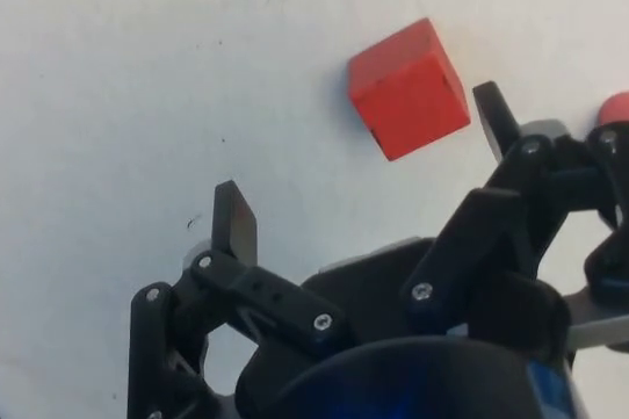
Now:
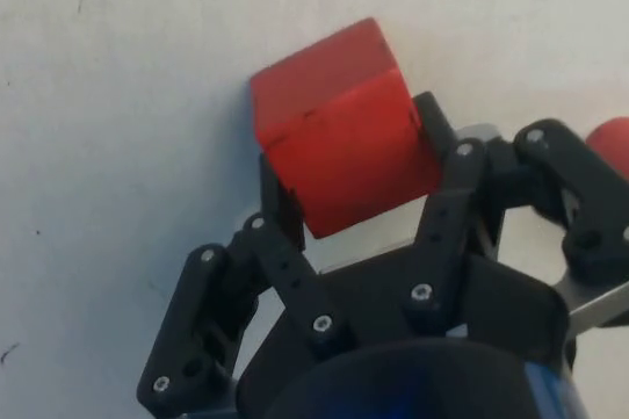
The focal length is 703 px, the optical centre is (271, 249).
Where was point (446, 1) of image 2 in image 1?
[502, 6]
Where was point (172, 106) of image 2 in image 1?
[316, 63]
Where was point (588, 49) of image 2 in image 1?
[603, 43]
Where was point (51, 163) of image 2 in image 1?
[237, 95]
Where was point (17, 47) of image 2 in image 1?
[228, 21]
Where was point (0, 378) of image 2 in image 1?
[185, 238]
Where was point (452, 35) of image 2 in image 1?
[505, 28]
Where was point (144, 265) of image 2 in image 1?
[286, 169]
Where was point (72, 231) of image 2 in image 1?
[244, 141]
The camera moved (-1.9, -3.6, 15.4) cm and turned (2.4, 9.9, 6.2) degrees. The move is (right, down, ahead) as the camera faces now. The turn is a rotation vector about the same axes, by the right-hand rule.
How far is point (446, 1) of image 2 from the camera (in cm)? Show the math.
Same point in image 1: (502, 6)
Lens distortion: small
With the camera's turn undone = (502, 6) rotated by (-2.4, -9.9, -6.2) degrees = (347, 31)
Shift in x = 347 − 446 = -99 px
Pixels from centre = 347 − 271 = 76 px
Depth = (focal length × move right − pixels from centre × move ahead) ÷ shift = (703 × (-1.9) − 76 × 15.4) ÷ (-99) = (-1335.7 − 1170.4) ÷ (-99) = -2506.1 ÷ (-99) = 25.3 cm
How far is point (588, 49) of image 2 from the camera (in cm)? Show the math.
Same point in image 1: (603, 43)
Lens distortion: small
With the camera's turn undone = (603, 43) rotated by (-2.4, -9.9, -6.2) degrees = (441, 60)
Shift in x = 441 − 588 = -147 px
Pixels from centre = 441 − 271 = 170 px
Depth = (focal length × move right − pixels from centre × move ahead) ÷ shift = (703 × (-1.9) − 170 × 15.4) ÷ (-147) = (-1335.7 − 2618) ÷ (-147) = -3953.7 ÷ (-147) = 26.9 cm
